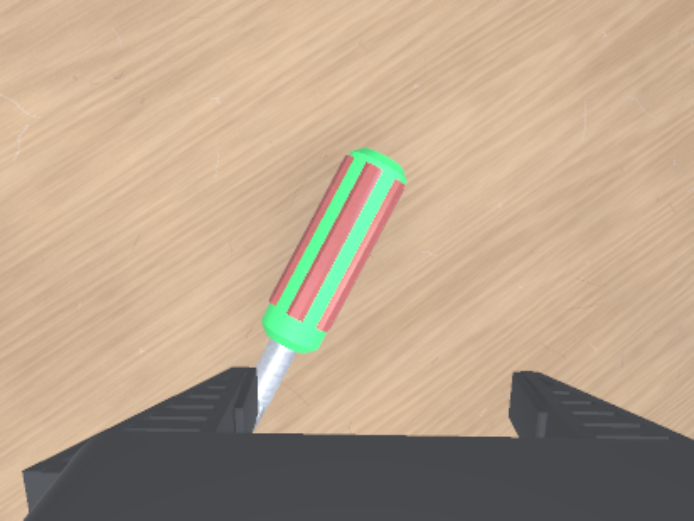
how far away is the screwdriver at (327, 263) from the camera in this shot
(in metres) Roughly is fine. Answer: I'd estimate 0.17 metres.
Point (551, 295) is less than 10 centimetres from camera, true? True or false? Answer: False
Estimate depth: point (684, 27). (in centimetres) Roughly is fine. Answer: Somewhere near 21 centimetres.
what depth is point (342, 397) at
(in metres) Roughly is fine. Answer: 0.20 metres.
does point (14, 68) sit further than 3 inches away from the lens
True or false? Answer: True
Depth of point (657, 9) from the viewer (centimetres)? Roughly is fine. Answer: About 21 centimetres from the camera.
